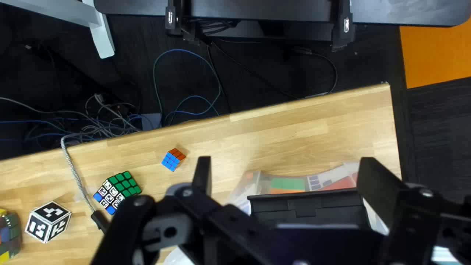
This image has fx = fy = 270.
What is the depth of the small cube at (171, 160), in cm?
52.7
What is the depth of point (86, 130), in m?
1.412
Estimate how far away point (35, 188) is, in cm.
62.1
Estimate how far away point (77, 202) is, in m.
0.605
